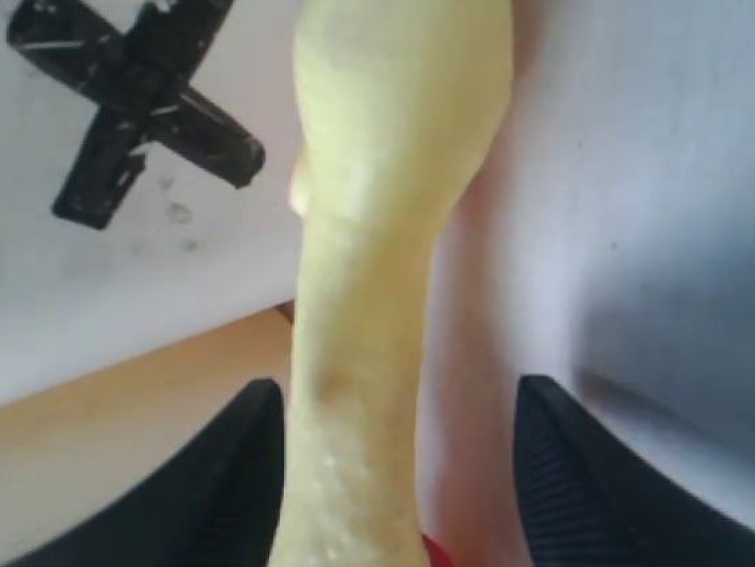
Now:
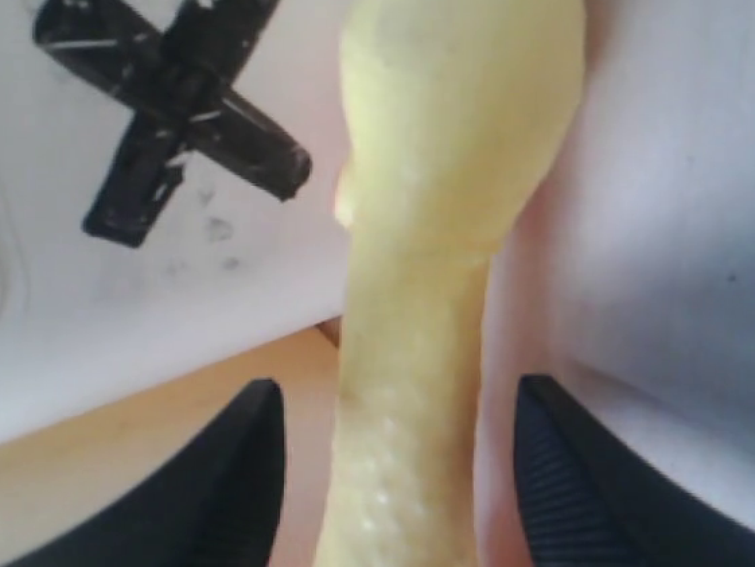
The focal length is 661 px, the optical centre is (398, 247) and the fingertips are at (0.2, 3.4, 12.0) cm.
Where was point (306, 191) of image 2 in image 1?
[260, 180]
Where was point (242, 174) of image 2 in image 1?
[200, 163]
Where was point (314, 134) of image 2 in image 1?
[267, 126]
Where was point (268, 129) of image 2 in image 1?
[223, 122]
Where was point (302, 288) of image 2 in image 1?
[258, 270]
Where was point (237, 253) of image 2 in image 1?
[196, 236]
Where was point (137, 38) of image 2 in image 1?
[102, 39]
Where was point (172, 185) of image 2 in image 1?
[135, 172]
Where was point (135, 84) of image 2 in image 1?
[99, 81]
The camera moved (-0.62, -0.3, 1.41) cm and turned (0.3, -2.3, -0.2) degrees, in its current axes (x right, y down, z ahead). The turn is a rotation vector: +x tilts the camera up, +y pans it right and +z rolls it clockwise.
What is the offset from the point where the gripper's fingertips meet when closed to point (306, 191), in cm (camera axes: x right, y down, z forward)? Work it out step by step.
Same point in image 1: (260, 180)
Lens distortion: small
Corrected for the turn = (260, 180) rotated by (-0.3, 2.3, 0.2) degrees = (288, 184)
Parallax in x = 288 − 306 = -18 px
Pixels from centre = 288 − 398 = -110 px
Depth = (focal length × move right − pixels from centre × move ahead) ÷ parallax = (661 × (-0.62) − (-110) × 1.41) ÷ (-18) = (-409.82 − (-155.1)) ÷ (-18) = -254.72 ÷ (-18) = 14.2 cm
Right of the camera = (x − centre x) × depth ÷ focal length = (306 − 398) × 14.2 ÷ 661 = -2.0 cm
Down from the camera = (y − centre y) × depth ÷ focal length = (191 − 247) × 14.2 ÷ 661 = -1.2 cm
Offset = (right, down, depth) − fingertips = (-2.0, -1.2, 14.2) − (0.2, 3.4, 12.0) = (-2.2, -4.6, 2.2) cm
Would the fingertips close on that exact spot? no
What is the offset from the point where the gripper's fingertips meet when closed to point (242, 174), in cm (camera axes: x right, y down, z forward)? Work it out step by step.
Same point in image 1: (200, 163)
Lens distortion: small
Corrected for the turn = (200, 163) rotated by (-0.3, 2.3, 0.2) degrees = (229, 167)
Parallax in x = 229 − 242 = -13 px
Pixels from centre = 229 − 398 = -169 px
Depth = (focal length × move right − pixels from centre × move ahead) ÷ parallax = (661 × (-0.62) − (-169) × 1.41) ÷ (-13) = (-409.82 − (-238.29)) ÷ (-13) = -171.53 ÷ (-13) = 13.2 cm
Right of the camera = (x − centre x) × depth ÷ focal length = (242 − 398) × 13.2 ÷ 661 = -3.1 cm
Down from the camera = (y − centre y) × depth ÷ focal length = (174 − 247) × 13.2 ÷ 661 = -1.5 cm
Offset = (right, down, depth) − fingertips = (-3.1, -1.5, 13.2) − (0.2, 3.4, 12.0) = (-3.3, -4.9, 1.2) cm
Would the fingertips close on that exact spot? no
